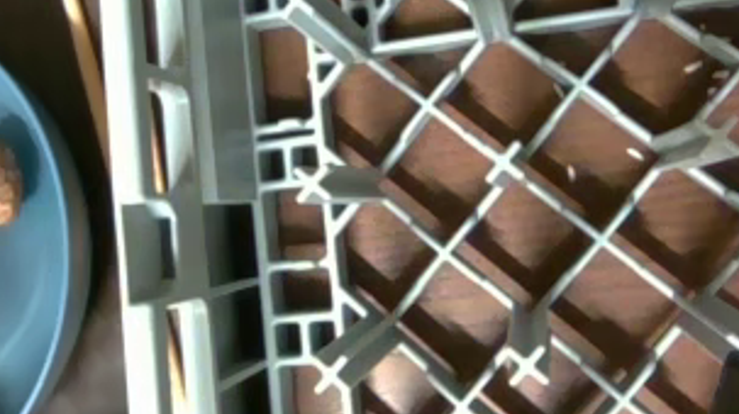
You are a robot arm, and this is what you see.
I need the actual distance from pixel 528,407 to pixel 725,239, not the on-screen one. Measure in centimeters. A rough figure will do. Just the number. 9
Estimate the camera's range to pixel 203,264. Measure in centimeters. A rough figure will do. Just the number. 26
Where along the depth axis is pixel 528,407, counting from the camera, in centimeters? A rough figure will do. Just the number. 30
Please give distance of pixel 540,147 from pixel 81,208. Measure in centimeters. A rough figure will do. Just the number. 18
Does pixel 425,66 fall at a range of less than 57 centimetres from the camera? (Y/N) Y.
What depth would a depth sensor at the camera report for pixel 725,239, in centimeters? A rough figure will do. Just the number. 28
